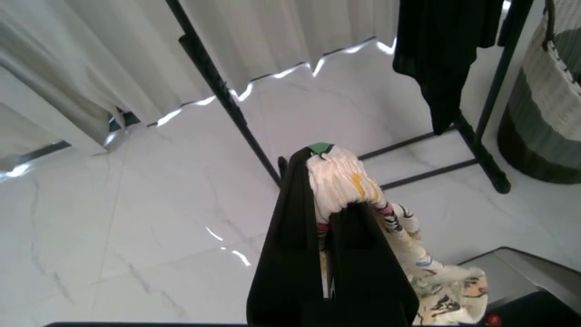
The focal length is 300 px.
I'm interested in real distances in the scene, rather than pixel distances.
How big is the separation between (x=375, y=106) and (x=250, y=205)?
2.302 feet

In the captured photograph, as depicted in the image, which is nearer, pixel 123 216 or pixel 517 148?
pixel 517 148

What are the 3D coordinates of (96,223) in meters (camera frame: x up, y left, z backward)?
(-0.278, 0.895, -1.363)

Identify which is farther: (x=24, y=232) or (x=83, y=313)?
(x=24, y=232)

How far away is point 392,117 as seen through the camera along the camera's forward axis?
127.0 cm

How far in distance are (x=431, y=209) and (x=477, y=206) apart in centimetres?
14.4

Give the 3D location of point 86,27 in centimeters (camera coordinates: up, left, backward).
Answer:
(54.5, 80.8, -116.6)

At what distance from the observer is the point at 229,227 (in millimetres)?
1182

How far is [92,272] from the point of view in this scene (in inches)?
48.35

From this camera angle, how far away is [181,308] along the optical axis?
105.2cm

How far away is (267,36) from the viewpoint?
4.582 ft

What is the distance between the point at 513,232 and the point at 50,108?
1.939m

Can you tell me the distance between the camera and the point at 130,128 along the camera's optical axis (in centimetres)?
165.1

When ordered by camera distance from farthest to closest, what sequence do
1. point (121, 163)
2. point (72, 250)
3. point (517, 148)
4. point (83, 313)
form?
1. point (121, 163)
2. point (72, 250)
3. point (83, 313)
4. point (517, 148)

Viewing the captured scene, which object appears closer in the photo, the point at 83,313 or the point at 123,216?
the point at 83,313

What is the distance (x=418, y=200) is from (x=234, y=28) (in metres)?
1.065

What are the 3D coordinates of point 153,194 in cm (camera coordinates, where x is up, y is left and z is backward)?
(-14.3, 62.8, -137.0)

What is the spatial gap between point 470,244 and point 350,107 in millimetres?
731

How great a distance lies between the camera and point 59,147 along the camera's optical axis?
1.704 meters

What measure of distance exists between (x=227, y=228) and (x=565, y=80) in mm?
1096

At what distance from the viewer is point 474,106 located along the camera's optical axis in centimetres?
118.7

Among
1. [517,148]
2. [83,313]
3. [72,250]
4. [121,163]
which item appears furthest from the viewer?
[121,163]

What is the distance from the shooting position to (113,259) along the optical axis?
1.235m
